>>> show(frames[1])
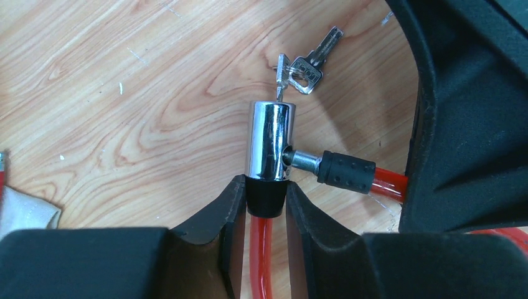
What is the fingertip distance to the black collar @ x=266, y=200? 14 millimeters.
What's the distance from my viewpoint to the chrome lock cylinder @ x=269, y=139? 131 millimeters.
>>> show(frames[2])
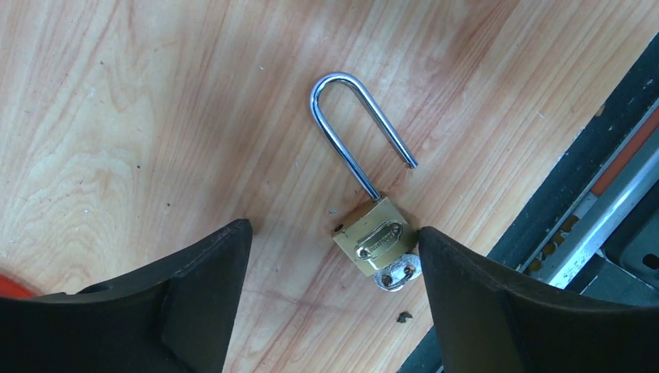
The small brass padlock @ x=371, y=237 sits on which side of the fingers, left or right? Right.
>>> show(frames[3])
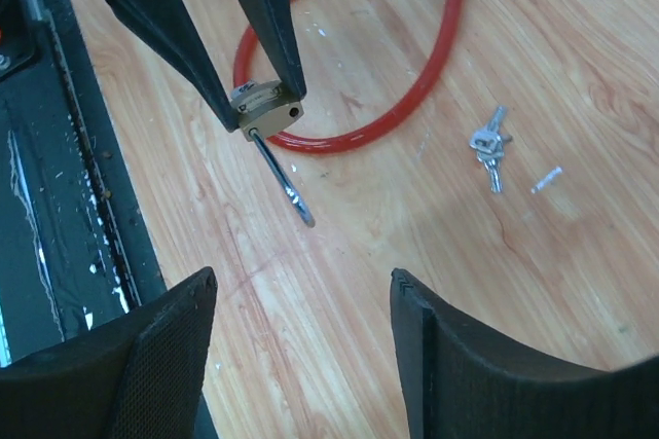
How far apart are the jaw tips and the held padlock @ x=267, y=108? 89 millimeters.
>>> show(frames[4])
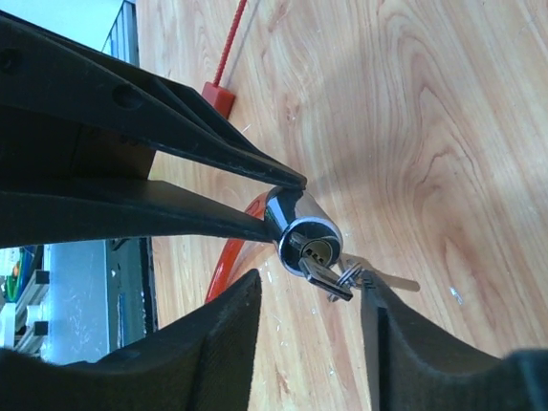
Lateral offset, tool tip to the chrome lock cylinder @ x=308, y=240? Left: 2 millimeters.
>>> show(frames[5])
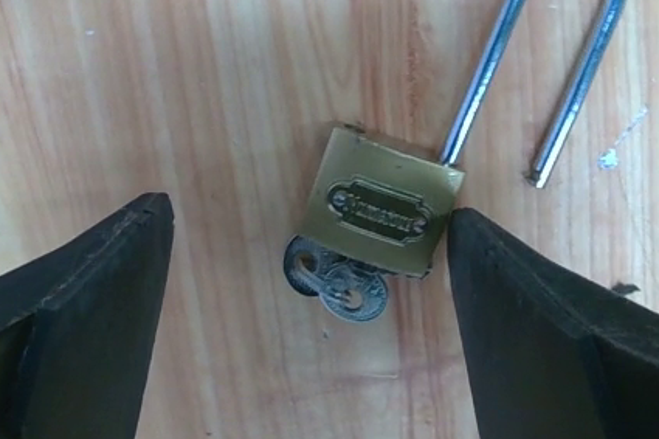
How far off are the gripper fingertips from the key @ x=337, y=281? 20 millimeters.
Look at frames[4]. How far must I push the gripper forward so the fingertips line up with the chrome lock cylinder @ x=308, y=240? 14 millimeters.
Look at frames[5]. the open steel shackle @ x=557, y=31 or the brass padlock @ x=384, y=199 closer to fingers The brass padlock.
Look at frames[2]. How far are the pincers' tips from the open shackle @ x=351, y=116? 50 millimeters.
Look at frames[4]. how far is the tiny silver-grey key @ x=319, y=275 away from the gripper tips 6 millimeters.
